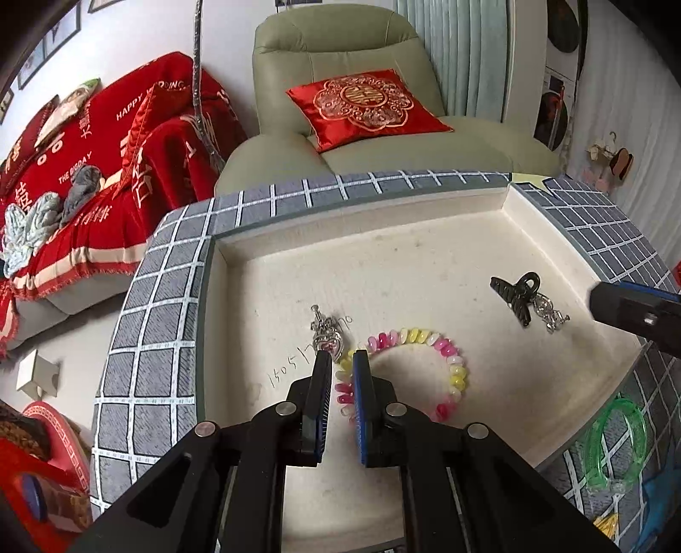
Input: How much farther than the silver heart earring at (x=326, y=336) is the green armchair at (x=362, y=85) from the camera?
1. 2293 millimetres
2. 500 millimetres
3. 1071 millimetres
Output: 2
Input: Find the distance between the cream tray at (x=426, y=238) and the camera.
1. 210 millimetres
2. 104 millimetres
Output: 1
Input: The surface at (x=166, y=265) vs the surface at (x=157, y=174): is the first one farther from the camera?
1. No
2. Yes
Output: 1
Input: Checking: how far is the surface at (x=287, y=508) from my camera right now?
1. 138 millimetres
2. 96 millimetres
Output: 2
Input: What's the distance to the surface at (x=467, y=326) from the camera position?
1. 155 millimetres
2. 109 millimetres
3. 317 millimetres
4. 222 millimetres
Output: 1
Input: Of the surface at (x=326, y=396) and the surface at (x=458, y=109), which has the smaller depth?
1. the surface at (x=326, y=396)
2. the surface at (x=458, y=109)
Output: 1
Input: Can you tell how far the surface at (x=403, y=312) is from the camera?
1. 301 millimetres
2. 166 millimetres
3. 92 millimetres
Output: 2
